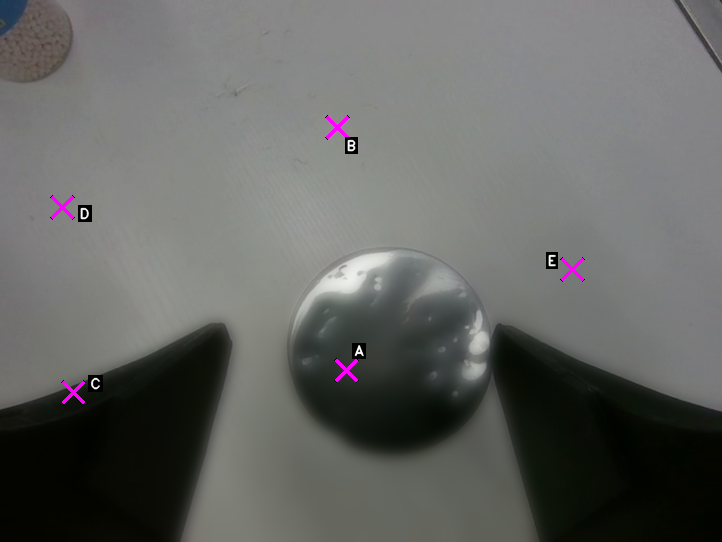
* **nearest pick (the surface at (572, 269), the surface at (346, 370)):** the surface at (346, 370)
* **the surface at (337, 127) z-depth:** 280 mm
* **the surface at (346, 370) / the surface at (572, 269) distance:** 212 mm
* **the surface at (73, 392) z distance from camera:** 88 mm
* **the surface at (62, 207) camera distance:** 268 mm
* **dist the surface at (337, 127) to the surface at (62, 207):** 176 mm
